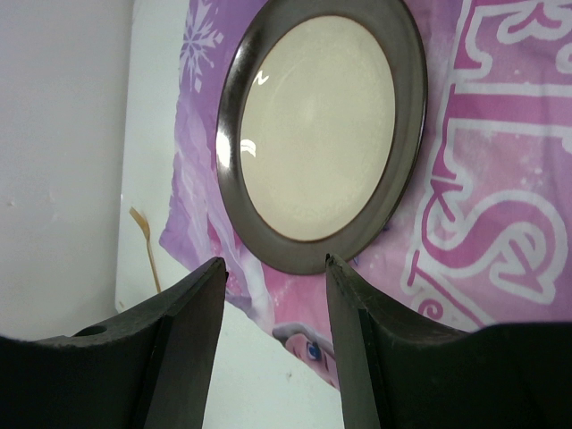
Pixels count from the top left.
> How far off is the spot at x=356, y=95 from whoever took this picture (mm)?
Depth: 245mm.
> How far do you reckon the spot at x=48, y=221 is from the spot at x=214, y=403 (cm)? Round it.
About 48cm, straight-line.
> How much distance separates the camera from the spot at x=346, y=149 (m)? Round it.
0.25m or so.
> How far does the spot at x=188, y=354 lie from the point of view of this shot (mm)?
The camera is 92mm from the spot at x=188, y=354.
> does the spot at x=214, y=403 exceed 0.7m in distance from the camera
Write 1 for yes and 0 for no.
0
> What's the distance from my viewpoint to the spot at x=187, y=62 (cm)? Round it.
Approximately 44cm.
